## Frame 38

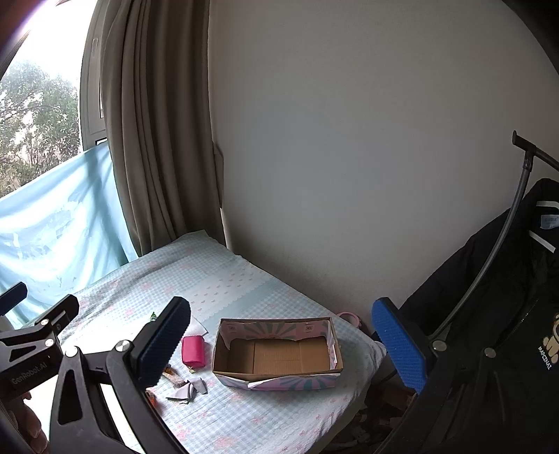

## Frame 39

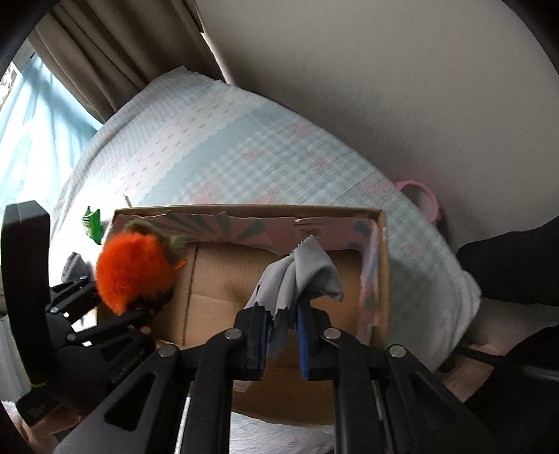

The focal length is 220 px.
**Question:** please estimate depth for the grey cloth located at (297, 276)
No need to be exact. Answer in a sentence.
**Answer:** The depth is 4 inches.

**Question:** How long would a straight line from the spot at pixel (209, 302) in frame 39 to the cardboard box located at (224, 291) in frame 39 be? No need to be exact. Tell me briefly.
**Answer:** Roughly 1 inch.

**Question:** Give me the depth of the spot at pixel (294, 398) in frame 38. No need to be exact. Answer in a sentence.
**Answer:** It's about 17 inches away.

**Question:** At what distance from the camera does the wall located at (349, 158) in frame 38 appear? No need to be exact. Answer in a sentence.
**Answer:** It's roughly 22 inches from the lens.

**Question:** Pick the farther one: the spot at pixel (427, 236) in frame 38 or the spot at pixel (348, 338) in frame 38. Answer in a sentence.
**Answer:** The spot at pixel (348, 338) in frame 38 is farther.

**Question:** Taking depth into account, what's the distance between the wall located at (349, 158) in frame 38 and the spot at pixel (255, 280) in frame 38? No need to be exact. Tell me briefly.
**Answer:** About 22 inches apart.

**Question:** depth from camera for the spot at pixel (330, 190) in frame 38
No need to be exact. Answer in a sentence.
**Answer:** The depth is 26 inches.

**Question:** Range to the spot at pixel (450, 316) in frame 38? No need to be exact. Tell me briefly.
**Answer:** Maybe 14 inches.

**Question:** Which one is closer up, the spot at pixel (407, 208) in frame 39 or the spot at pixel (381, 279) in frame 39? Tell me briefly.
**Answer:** The spot at pixel (381, 279) in frame 39, it seems.

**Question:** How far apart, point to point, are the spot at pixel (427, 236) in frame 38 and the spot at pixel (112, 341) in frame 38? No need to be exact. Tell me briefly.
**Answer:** About 42 inches, straight-line.

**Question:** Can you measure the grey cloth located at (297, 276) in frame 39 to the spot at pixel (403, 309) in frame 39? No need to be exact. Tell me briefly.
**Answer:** Somewhere around 7 inches.

